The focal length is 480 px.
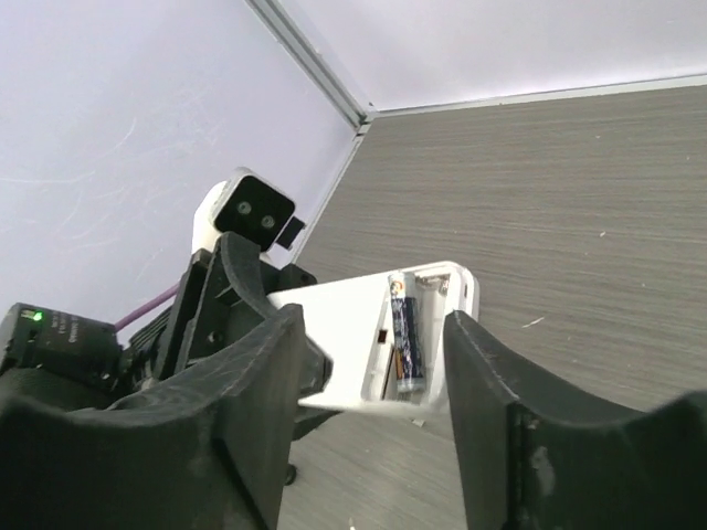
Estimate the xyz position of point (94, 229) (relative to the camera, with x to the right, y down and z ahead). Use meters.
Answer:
(-0.354, -0.049, 0.673)

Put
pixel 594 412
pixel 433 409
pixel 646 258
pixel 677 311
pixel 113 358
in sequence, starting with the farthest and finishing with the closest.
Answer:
pixel 646 258
pixel 677 311
pixel 113 358
pixel 433 409
pixel 594 412

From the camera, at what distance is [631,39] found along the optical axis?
0.56 m

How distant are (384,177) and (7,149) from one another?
50.5 centimetres

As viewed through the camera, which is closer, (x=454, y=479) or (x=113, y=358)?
(x=113, y=358)

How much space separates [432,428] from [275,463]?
16.83 inches

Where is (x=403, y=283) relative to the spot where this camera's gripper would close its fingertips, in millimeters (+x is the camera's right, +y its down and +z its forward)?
(12, -11, 21)

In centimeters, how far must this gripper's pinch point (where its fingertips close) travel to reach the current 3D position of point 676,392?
37.1

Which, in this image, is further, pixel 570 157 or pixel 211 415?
pixel 570 157

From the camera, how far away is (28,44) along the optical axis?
1.961ft

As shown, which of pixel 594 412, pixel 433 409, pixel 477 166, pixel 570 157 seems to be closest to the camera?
pixel 594 412

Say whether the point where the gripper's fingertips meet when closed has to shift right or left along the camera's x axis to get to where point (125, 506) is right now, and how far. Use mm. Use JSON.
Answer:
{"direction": "left", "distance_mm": 32}

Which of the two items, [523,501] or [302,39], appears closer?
[523,501]

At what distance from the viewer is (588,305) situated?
0.47 meters

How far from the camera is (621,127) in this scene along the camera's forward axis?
0.56 metres

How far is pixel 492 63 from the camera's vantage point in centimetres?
69.1

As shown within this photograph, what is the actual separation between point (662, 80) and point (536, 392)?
25.39 inches

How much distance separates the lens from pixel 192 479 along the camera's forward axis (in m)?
0.07

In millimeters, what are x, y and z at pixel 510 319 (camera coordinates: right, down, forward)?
(174, 60, 516)

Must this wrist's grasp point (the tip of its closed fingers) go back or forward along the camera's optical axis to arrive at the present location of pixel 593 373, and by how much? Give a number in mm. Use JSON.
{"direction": "forward", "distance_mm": 287}

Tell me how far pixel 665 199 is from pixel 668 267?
0.273 ft

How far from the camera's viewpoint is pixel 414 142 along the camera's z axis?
78.6cm

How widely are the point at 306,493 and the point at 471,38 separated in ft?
2.11

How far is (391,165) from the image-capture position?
2.592 ft

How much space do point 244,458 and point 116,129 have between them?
0.70 metres

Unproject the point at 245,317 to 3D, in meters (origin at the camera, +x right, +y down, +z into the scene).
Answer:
(-0.050, 0.025, 0.227)

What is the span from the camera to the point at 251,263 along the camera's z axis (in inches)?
10.27
